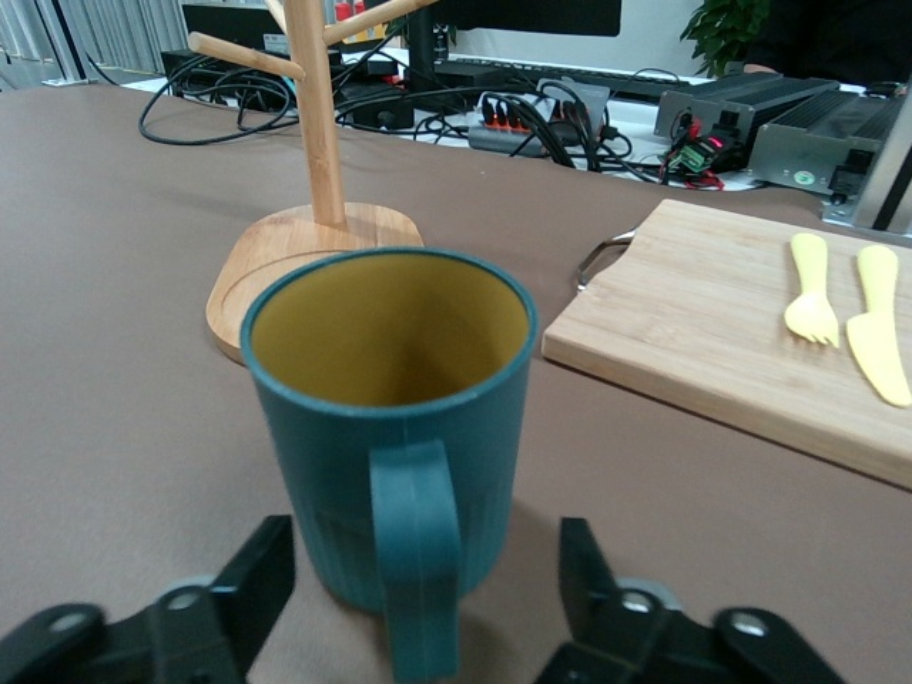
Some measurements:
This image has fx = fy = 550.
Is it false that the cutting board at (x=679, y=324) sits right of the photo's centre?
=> no
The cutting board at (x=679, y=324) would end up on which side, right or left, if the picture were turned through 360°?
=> right
